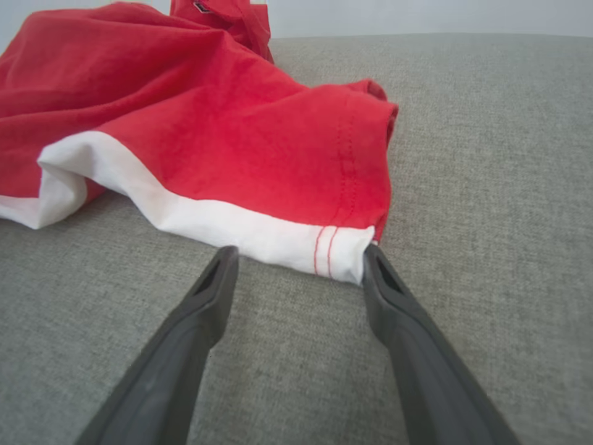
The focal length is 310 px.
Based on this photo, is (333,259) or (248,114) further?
(248,114)

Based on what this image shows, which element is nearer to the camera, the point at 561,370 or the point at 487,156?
the point at 561,370

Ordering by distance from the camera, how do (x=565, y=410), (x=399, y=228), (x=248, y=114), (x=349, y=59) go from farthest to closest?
(x=349, y=59)
(x=248, y=114)
(x=399, y=228)
(x=565, y=410)

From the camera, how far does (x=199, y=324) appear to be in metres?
0.077

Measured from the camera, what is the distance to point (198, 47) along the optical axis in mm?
156

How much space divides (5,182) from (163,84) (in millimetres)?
92

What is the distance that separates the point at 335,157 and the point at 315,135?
0.038 feet

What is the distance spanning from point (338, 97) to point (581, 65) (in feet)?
0.571

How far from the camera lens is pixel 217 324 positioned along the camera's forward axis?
83mm

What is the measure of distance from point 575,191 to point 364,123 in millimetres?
88

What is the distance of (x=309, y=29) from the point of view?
43.3 centimetres

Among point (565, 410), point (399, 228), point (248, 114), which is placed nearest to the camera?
point (565, 410)

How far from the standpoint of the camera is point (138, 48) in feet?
0.489

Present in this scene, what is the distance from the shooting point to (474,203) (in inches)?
4.55

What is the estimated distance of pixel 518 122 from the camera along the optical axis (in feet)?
0.464

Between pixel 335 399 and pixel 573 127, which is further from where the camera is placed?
pixel 573 127

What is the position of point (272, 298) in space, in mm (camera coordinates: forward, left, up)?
(107, 8, -27)

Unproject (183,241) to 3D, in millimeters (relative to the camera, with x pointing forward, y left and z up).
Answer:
(130, 47, -8)

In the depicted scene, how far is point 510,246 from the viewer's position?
10.2 centimetres

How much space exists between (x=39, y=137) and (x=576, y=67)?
29.9 centimetres

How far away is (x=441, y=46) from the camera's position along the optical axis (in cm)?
21.4

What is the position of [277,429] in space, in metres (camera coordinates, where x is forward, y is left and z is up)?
(0.084, 0.005, -0.058)

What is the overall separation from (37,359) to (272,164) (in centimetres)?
11.4
